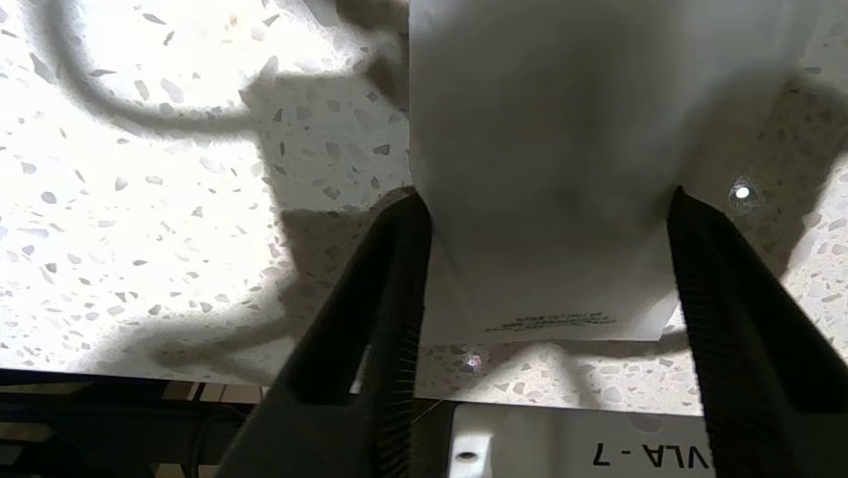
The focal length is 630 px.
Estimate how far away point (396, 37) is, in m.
0.109
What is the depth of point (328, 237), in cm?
13.8
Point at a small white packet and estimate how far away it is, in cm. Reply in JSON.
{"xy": [612, 10], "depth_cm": 10.9}
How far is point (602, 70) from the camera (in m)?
0.117
